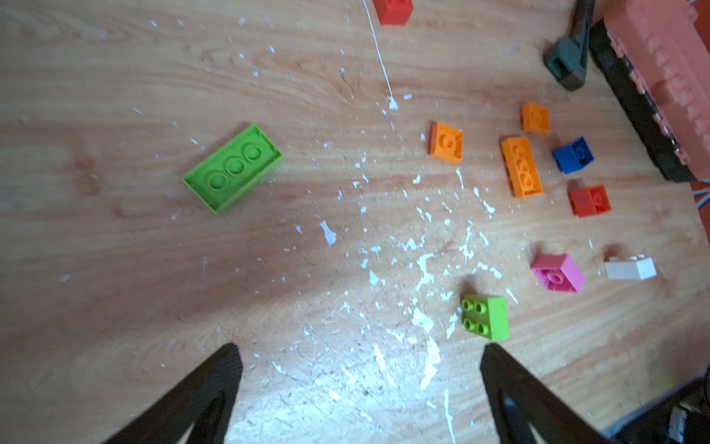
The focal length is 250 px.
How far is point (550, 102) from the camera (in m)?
0.34
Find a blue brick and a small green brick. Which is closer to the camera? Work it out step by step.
Blue brick: pixel (573, 156), depth ≈ 30.0 cm
Small green brick: pixel (233, 170), depth ≈ 18.6 cm
Comparison: 18.6 < 30.0
Answer: small green brick
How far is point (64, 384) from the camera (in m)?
0.14
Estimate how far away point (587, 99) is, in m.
0.37
